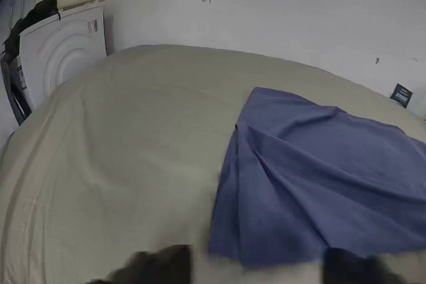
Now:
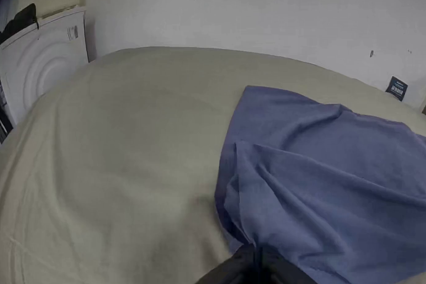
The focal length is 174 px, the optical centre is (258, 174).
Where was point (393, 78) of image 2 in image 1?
[398, 85]
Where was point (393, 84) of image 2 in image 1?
[398, 91]
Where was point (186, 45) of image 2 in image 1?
[200, 45]
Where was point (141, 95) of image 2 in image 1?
[161, 89]
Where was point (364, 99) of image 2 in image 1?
[364, 103]
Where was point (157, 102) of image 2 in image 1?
[176, 96]
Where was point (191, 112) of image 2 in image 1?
[206, 106]
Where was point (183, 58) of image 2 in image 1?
[198, 57]
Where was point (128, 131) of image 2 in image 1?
[152, 118]
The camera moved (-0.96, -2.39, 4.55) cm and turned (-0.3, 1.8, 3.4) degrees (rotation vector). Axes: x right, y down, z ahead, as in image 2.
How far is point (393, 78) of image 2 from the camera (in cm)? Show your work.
In image 1: (398, 85)
Lens distortion: too large to triangulate
Estimated depth ~ 77.3 cm
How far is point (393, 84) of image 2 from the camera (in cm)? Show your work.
In image 1: (398, 91)
Lens distortion: too large to triangulate
Estimated depth ~ 80.1 cm
